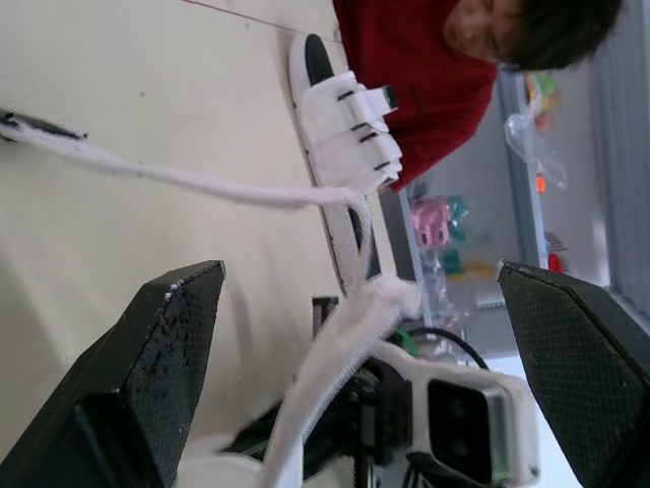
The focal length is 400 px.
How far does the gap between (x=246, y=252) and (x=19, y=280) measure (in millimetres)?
124

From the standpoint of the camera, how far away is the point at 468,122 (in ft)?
2.907

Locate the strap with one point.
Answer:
[341, 336]

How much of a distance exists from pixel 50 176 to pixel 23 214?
0.015 metres

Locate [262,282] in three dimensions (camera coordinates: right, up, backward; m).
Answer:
(-0.037, -0.022, -0.239)

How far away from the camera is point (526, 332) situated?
0.088 meters

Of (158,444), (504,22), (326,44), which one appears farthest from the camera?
(504,22)

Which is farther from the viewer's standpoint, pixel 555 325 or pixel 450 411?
pixel 450 411

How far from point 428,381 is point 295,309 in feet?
0.364

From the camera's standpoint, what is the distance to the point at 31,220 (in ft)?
0.372

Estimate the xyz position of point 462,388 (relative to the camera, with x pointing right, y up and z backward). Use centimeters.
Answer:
(6.2, -6.5, -17.9)

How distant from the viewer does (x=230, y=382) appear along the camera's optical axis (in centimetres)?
19.1

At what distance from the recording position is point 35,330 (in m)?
0.110

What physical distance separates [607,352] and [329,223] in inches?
12.40

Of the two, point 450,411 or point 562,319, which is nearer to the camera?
point 562,319

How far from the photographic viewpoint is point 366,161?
1.152 feet

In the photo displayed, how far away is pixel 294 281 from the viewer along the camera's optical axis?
11.15 inches

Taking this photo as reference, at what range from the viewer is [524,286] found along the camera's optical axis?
0.291 feet
